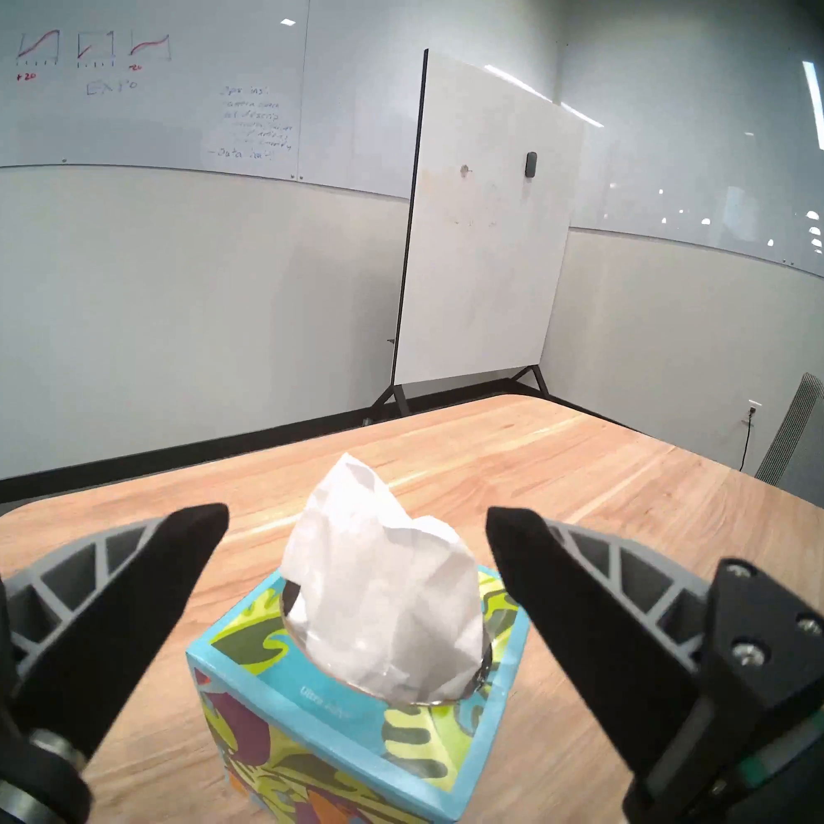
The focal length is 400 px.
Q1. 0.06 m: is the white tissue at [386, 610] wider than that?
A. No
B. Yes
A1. B.

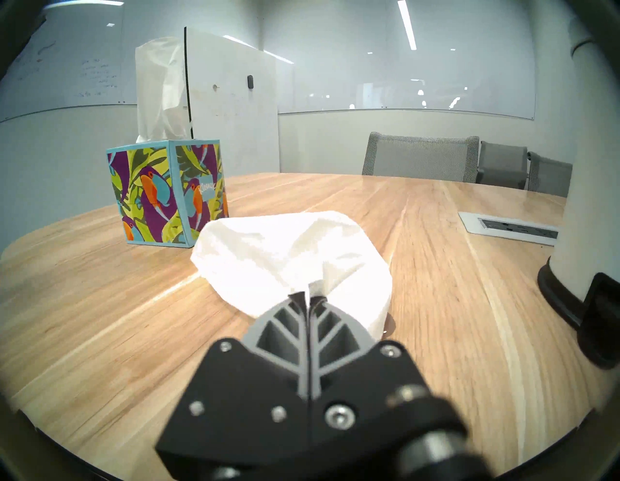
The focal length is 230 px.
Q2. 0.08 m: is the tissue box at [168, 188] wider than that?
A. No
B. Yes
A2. B.

